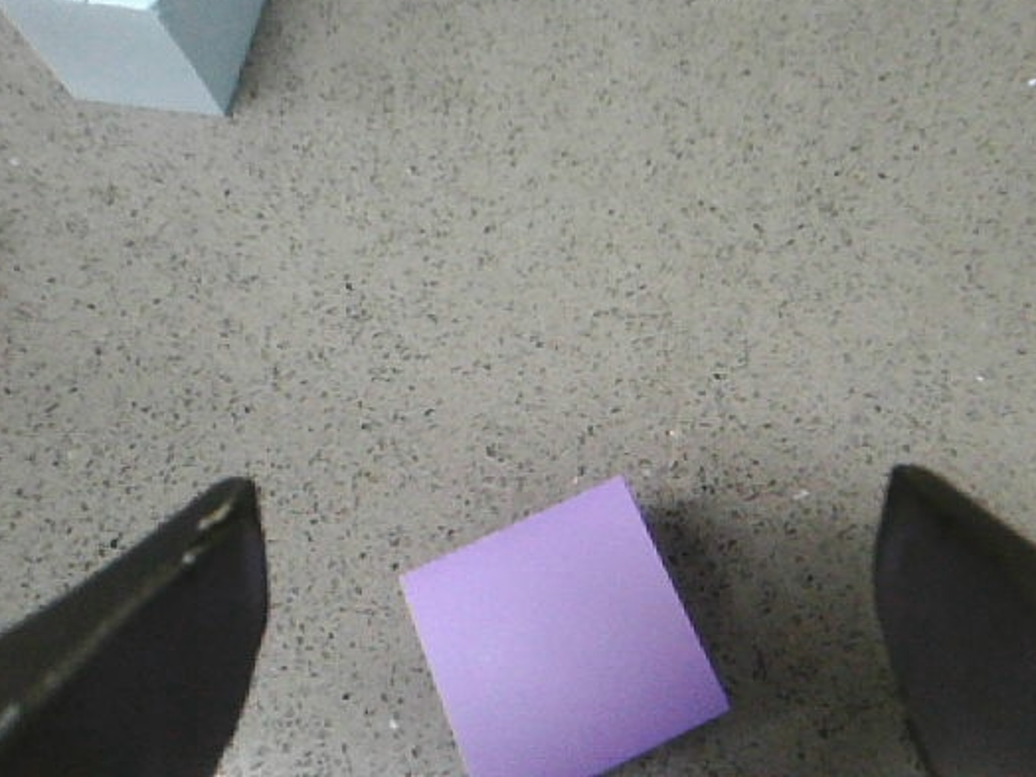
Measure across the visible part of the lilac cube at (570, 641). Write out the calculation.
True size ≈ 5.9 cm
Endpoints: (443, 700), (675, 594)
Size in pixels = √((675 − 443)² + (700 − 594)²) = 255 px
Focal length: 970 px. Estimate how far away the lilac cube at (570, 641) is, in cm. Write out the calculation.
Distance = focal length × true size ÷ size in pixels = 970 × 5.9 ÷ 255 = 22.4 cm
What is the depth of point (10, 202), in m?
0.36
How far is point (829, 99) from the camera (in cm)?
36.5
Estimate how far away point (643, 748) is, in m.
0.22
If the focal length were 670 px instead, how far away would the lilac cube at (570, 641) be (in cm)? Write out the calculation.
Distance = focal length × true size ÷ size in pixels = 670 × 5.9 ÷ 255 = 15.5 cm
